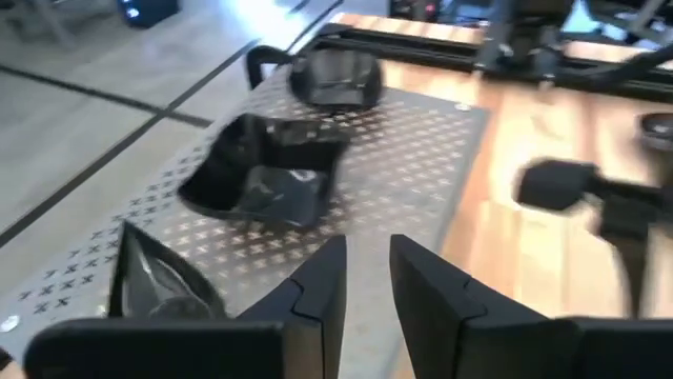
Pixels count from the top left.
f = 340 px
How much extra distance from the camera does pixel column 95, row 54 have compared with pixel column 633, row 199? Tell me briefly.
Approximately 241.7 cm.
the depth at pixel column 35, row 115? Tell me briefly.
The depth is 206.7 cm.
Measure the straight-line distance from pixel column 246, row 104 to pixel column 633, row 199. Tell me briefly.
That's roughly 29.3 cm.
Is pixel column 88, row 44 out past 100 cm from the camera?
Yes
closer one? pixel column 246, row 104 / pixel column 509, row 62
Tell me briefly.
The closer one is pixel column 246, row 104.
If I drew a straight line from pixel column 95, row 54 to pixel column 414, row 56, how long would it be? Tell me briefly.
About 295.3 cm apart.
